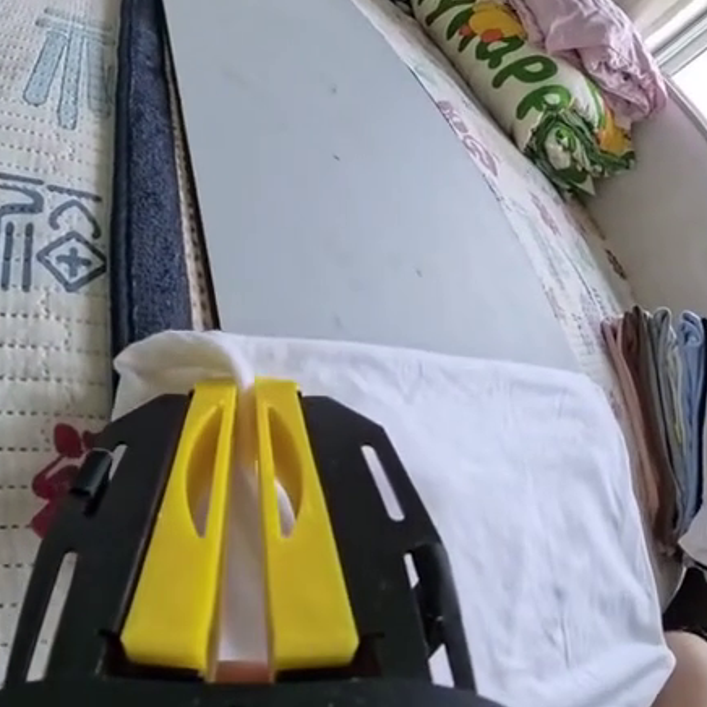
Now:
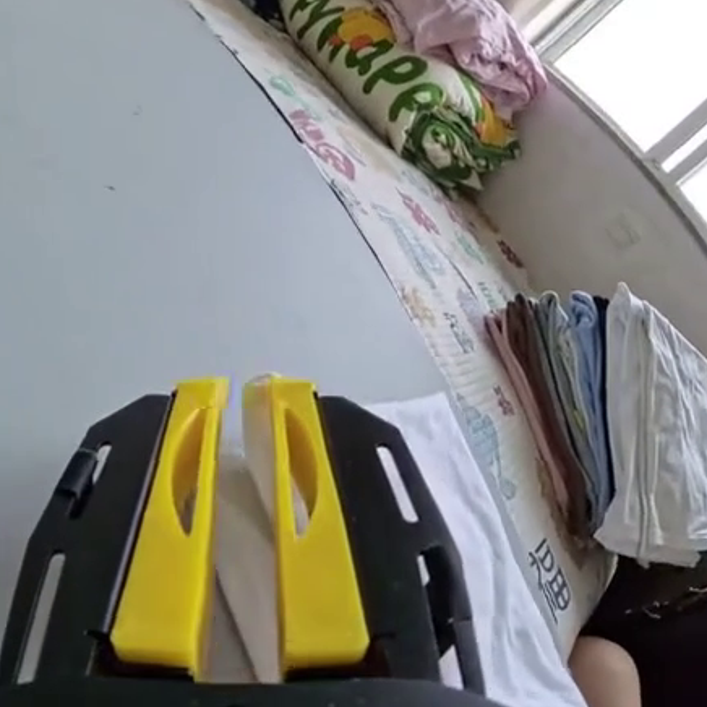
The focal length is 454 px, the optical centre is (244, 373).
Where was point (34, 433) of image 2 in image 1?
[325, 376]
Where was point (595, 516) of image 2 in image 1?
[681, 524]
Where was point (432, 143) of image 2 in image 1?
[554, 144]
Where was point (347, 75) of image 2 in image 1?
[477, 67]
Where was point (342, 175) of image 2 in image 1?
[488, 169]
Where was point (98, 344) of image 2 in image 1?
[357, 304]
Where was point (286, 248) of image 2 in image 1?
[466, 238]
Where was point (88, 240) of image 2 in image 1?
[332, 209]
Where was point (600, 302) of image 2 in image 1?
out of view
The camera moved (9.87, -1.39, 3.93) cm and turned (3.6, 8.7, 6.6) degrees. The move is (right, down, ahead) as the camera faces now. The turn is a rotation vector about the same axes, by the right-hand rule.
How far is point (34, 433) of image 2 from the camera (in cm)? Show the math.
In image 1: (325, 376)
Lens distortion: too large to triangulate
Depth: about 18.7 cm
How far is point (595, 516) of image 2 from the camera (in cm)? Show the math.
In image 1: (681, 524)
Lens distortion: too large to triangulate
Depth: about 48.4 cm
